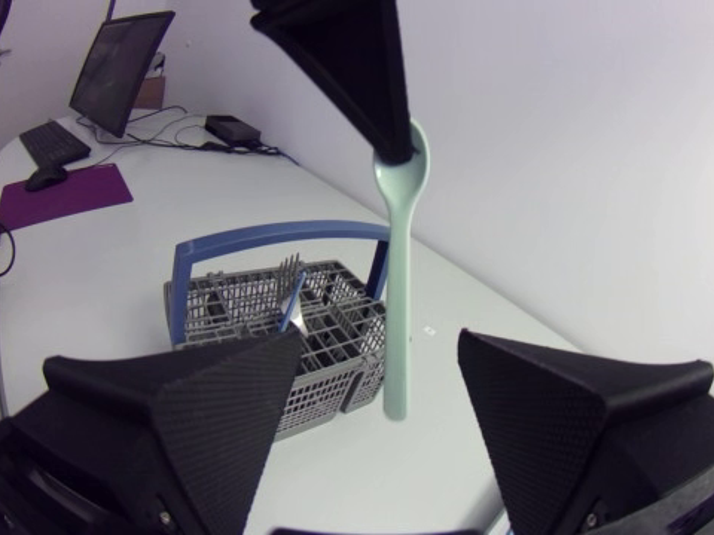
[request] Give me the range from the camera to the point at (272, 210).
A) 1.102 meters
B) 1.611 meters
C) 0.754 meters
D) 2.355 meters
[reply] C) 0.754 meters
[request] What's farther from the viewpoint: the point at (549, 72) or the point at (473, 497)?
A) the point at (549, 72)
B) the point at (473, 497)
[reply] A) the point at (549, 72)
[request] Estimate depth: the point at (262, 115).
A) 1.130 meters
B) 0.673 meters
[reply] A) 1.130 meters
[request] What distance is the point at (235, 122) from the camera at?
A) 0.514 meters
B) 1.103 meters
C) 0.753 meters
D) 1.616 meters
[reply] B) 1.103 meters
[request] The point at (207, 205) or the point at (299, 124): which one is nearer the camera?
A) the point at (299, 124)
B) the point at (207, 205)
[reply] B) the point at (207, 205)
